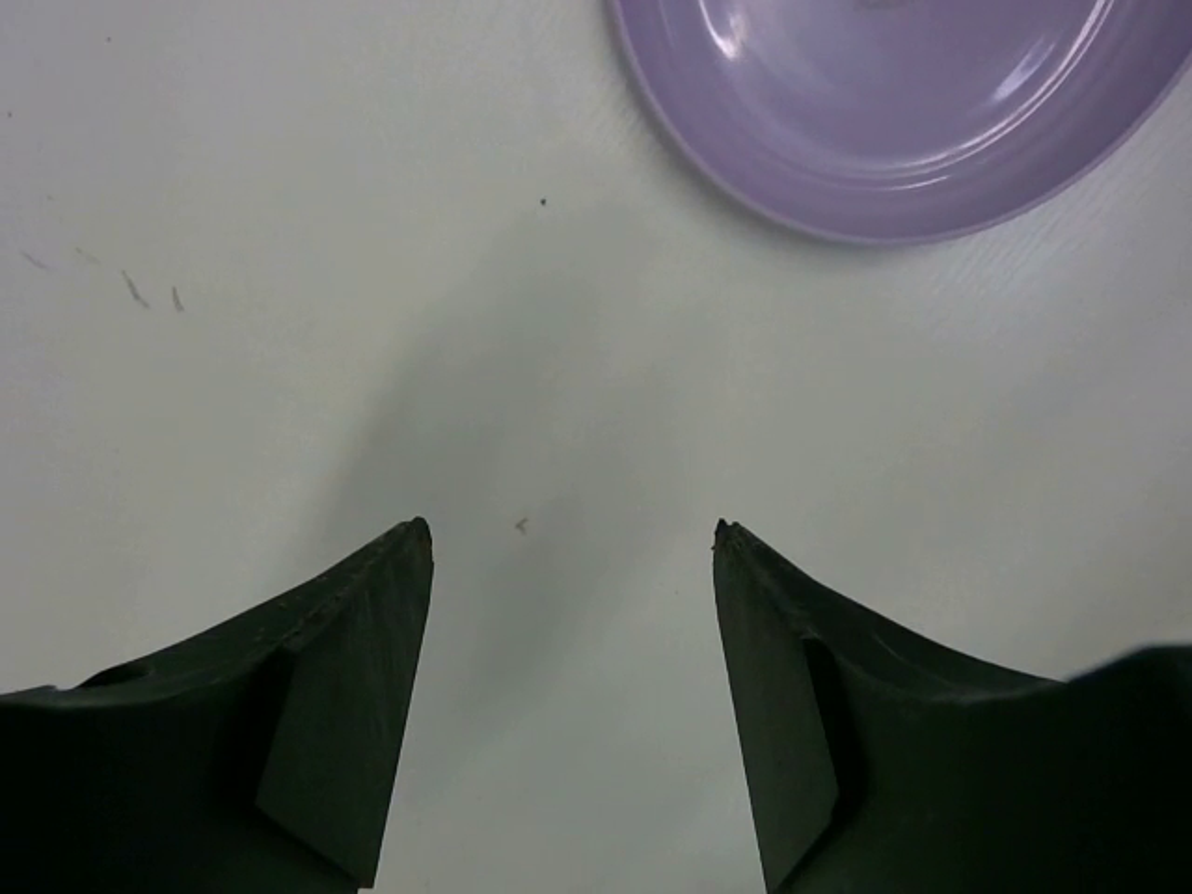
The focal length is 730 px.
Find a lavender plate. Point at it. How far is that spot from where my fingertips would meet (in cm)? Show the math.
Where the fingertips would meet: at (569, 538), depth ≈ 14.9 cm
Lavender plate: at (883, 121), depth ≈ 25.9 cm
Forward = object depth - fingertip depth = 25.9 - 14.9 = 11.0 cm
Right of the fingertips ≈ 10.7 cm
Down from the fingertips ≈ -13.5 cm
Total distance = sqrt(forward^2 + right^2 + down^2) = sqrt(11.0^2 + 10.7^2 + (-13.5)^2) = 20.4 cm
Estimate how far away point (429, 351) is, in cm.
29.8
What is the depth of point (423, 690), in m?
0.36
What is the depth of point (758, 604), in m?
0.10
